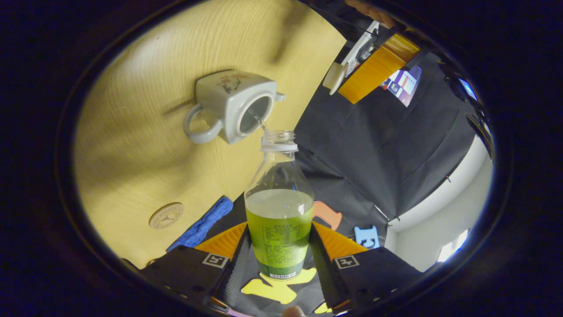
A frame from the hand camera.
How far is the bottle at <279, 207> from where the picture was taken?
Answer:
The depth is 9.4 cm.
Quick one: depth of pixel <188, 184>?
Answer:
Close to 23.6 cm.
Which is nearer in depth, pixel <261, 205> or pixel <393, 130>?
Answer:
Pixel <261, 205> is closest.
